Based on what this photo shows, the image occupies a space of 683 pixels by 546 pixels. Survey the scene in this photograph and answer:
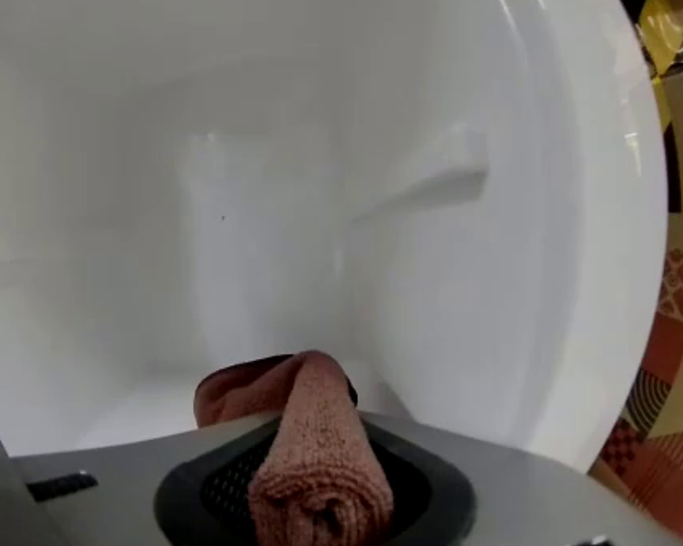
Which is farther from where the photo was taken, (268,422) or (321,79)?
(321,79)

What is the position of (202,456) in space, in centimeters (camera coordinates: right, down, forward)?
(-4.1, 5.6, 5.5)

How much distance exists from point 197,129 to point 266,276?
0.14 metres

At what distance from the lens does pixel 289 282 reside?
184 millimetres

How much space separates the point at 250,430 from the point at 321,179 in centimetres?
16.2

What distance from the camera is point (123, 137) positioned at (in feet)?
0.49

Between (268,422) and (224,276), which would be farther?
(224,276)

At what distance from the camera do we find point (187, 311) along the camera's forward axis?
181mm

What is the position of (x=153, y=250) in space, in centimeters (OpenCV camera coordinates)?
(-15.7, -2.0, 17.0)

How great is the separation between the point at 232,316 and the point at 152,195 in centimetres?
12.5

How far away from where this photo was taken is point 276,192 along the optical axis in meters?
0.18

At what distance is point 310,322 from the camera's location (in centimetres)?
18.7

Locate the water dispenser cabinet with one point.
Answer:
[287,174]

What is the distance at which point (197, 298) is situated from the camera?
0.18m

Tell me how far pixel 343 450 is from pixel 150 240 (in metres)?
0.21

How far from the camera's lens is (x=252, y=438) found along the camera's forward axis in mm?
70

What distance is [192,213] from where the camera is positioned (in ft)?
0.57

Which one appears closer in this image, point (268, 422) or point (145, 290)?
point (268, 422)
